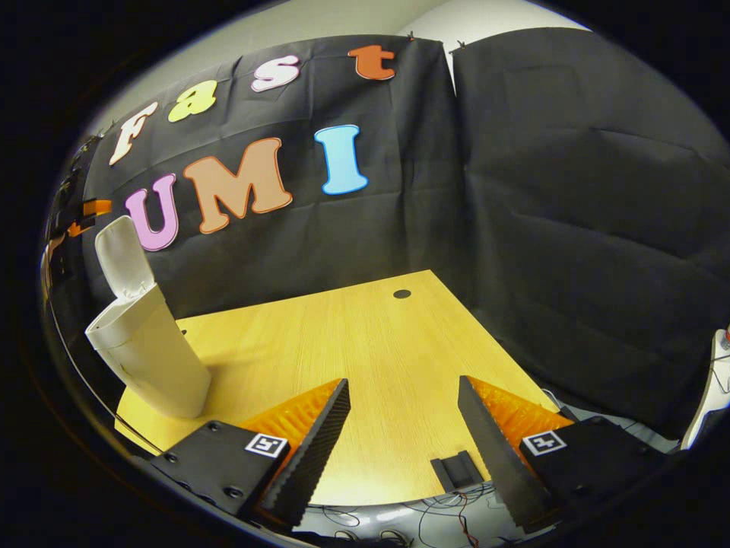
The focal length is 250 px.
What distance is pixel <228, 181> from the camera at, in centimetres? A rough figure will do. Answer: Roughly 75 cm from the viewpoint.
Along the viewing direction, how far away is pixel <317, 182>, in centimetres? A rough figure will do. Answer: 82 cm, roughly.
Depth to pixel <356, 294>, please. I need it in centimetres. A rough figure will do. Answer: About 82 cm.
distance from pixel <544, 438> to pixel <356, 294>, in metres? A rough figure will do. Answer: approx 0.78 m
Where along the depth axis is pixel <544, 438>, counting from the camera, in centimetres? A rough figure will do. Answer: Looks like 5 cm.
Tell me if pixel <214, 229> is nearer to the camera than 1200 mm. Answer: Yes.
